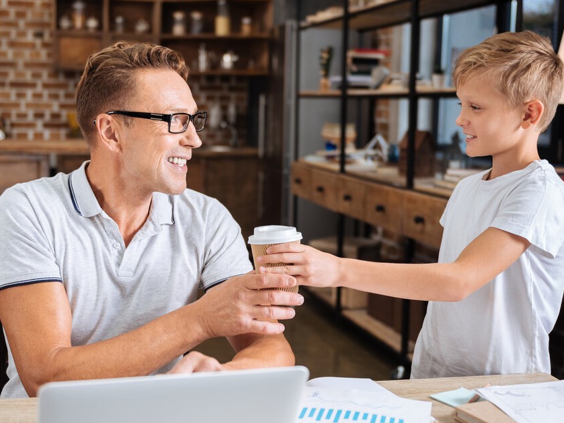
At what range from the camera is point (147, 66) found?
5.56ft

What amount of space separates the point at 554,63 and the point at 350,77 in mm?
2657

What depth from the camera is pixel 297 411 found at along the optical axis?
1.00 m

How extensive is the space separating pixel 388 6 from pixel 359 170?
0.92 meters

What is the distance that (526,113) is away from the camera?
1704mm

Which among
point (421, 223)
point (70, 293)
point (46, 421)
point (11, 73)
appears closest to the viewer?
point (46, 421)

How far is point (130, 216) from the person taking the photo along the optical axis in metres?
1.72

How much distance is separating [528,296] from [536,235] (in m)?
0.17

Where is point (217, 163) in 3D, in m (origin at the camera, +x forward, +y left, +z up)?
(5.96, 0.50, 0.38)

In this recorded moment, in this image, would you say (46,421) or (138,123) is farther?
(138,123)

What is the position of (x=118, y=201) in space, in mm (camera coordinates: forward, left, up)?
(1711, 366, 23)

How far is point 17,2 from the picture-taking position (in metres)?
6.26

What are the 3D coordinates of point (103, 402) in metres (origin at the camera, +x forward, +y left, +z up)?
(0.89, 0.21, -0.22)

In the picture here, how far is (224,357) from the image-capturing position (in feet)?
12.9

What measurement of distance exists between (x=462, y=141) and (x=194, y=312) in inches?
106

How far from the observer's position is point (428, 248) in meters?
4.34

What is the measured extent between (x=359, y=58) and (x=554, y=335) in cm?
190

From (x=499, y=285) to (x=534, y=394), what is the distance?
41 cm

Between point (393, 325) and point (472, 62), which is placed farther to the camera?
point (393, 325)

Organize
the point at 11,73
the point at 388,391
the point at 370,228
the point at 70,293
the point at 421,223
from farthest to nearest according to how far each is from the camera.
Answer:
the point at 11,73
the point at 370,228
the point at 421,223
the point at 70,293
the point at 388,391

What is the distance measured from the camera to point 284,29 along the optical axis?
18.5ft

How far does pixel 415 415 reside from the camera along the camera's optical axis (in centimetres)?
125

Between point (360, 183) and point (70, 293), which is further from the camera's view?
point (360, 183)
